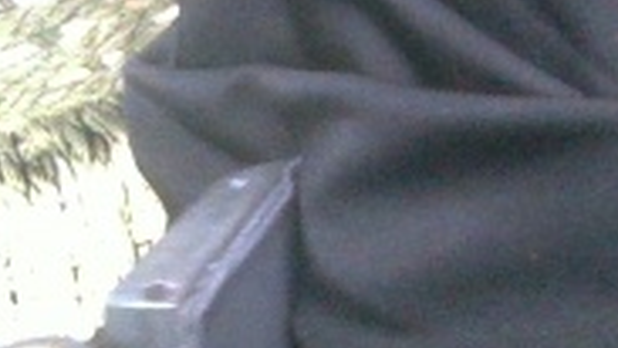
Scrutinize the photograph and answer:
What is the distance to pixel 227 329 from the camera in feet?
0.24

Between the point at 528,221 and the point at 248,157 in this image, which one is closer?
the point at 528,221

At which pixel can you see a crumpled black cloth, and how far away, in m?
[565,99], 0.079 m

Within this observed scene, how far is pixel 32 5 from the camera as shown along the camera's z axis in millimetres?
138

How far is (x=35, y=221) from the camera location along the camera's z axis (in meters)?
0.16

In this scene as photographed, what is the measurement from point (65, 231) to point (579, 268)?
0.380 feet

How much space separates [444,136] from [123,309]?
0.04 metres

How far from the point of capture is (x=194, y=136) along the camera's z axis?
109 millimetres

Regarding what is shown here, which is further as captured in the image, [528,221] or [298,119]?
[298,119]

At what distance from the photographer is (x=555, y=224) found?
7.5 centimetres

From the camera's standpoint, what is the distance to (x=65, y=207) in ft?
0.53

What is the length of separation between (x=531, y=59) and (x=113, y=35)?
9.2 centimetres

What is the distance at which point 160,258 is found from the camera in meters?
0.08

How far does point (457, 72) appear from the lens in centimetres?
8.6

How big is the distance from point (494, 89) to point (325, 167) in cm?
2.3

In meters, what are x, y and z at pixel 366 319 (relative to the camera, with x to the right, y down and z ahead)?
(0.007, 0.017, 0.085)

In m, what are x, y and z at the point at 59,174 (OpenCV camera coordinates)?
(-0.050, 0.000, 0.165)
